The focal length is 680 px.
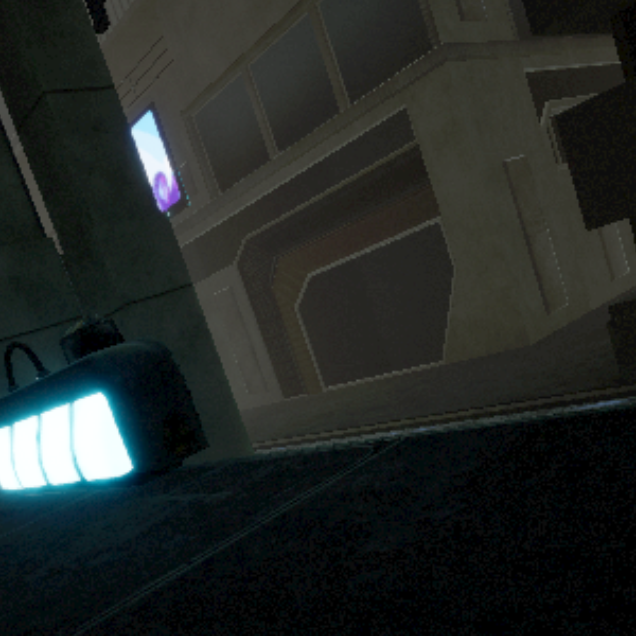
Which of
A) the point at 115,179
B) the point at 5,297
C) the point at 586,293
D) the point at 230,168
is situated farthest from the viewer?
the point at 230,168

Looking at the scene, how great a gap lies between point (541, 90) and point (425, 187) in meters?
4.18

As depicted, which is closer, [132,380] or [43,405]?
[132,380]

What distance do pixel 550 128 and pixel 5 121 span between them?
22183 millimetres

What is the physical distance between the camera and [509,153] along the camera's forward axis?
16.4 metres

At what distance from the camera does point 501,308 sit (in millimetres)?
15675

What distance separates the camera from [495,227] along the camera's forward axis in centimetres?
1540

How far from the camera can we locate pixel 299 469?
1461mm

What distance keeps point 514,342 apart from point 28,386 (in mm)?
14341

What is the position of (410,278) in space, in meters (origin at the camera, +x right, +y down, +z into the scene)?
(2.10, -0.80, 17.07)

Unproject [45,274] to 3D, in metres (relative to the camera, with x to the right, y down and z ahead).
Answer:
(-2.09, -0.33, 5.11)

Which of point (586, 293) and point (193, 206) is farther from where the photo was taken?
point (193, 206)

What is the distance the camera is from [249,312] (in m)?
21.0

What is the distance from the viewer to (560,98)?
61.7 feet

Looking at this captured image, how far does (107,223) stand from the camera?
18.6 feet

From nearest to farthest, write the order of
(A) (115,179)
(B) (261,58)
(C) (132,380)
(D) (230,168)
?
(C) (132,380) < (A) (115,179) < (B) (261,58) < (D) (230,168)

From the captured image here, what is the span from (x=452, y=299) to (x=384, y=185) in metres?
3.11

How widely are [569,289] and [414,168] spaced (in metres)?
4.56

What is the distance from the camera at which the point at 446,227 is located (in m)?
16.1

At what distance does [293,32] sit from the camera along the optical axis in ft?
58.9

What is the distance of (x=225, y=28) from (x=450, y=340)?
9944 mm

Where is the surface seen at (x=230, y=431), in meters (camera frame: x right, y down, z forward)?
(-0.79, 1.02, 5.94)

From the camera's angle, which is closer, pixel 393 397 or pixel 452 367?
pixel 393 397
